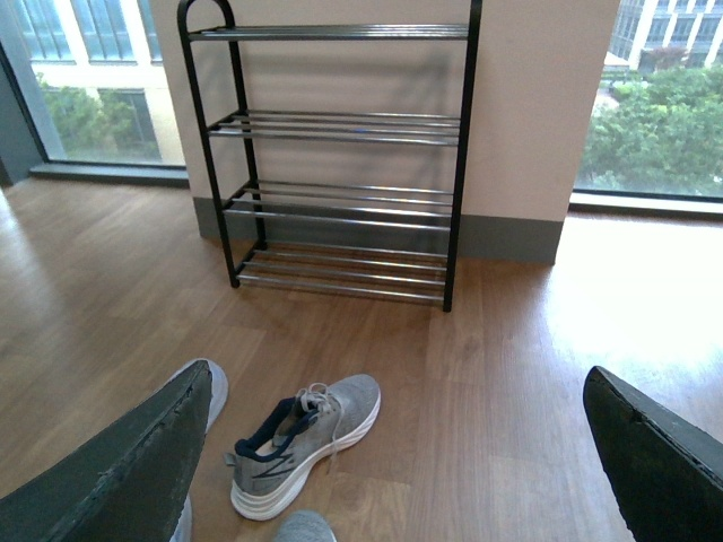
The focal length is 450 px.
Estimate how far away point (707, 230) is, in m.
1.195
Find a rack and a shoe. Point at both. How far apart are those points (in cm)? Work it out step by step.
Rack: at (353, 268), depth ≈ 111.4 cm
Shoe: at (324, 420), depth ≈ 63.9 cm
Offset across the image ≈ 22.8 cm
Depth offset = 111.4 − 63.9 = 47.5 cm
Distance = √(offset across the image² + depth offset²) = √(22.8² + 47.5²) = 52.7 cm
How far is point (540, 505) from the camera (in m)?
0.596
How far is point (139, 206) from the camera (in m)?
1.441
